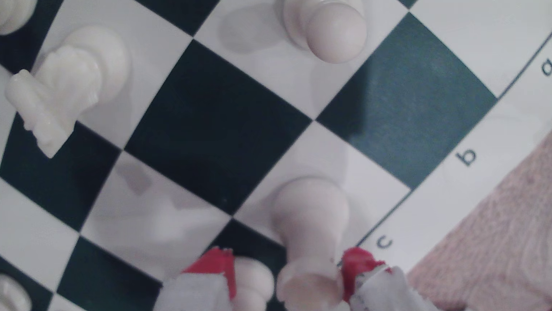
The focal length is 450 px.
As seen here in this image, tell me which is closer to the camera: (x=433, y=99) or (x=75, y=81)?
(x=75, y=81)

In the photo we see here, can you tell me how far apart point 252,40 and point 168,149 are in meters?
0.036

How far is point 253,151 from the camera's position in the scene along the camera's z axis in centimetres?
11.4

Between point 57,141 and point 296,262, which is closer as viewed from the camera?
point 57,141

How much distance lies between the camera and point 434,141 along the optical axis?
113mm

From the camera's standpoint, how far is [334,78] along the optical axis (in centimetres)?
10.5

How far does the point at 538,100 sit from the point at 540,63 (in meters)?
0.012

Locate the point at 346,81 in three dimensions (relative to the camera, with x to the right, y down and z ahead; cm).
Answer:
(1.7, -1.8, 10.5)

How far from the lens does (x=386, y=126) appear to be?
11.1cm

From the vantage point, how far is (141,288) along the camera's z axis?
137mm

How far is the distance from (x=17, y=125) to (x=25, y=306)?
0.257 ft

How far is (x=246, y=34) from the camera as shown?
0.100 meters

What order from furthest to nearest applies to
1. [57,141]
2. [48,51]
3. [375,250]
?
[375,250]
[48,51]
[57,141]

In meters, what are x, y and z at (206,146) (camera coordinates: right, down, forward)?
(-0.018, -0.002, 0.113)

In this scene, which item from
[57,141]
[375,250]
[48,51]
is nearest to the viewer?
[57,141]

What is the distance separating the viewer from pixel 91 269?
0.133m

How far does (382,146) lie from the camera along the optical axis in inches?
4.46

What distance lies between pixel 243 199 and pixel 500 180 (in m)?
0.076

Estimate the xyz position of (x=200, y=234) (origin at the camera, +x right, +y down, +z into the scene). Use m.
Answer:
(-0.022, 0.023, 0.126)

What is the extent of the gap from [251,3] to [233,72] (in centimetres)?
1.7

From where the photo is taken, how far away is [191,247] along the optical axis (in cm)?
12.8

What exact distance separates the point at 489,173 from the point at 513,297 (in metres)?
0.066
